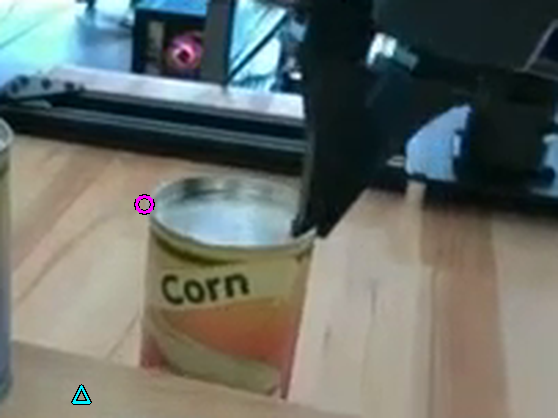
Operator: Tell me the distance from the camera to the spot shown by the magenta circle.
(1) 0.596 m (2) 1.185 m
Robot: (1)
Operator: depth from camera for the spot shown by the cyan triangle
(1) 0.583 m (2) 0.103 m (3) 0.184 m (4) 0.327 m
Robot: (4)
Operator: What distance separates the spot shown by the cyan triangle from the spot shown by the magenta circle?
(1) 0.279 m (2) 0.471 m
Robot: (1)
